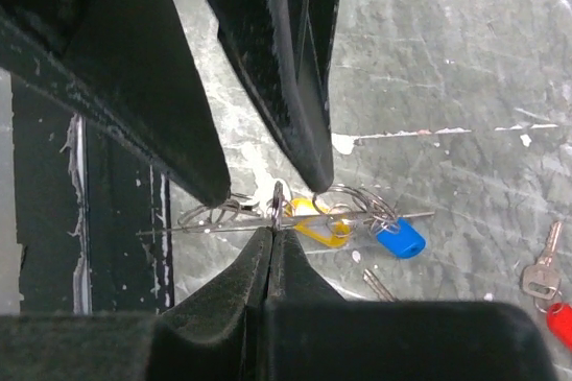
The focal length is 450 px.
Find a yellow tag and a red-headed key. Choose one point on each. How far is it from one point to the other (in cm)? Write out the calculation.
Yellow tag: pixel (312, 228), depth ≈ 32.3 cm
Red-headed key: pixel (567, 324), depth ≈ 30.0 cm
Difference across the image ≈ 18.0 cm
Depth difference = 32.3 - 30.0 = 2.3 cm
Distance = √(difference across the image² + depth difference²) = √(18.0² + 2.3²) = 18.1 cm
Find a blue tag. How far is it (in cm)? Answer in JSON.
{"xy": [404, 241], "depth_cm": 31.0}
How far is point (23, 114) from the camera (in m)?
0.340
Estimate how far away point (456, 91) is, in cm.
31.7
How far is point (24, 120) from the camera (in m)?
0.340
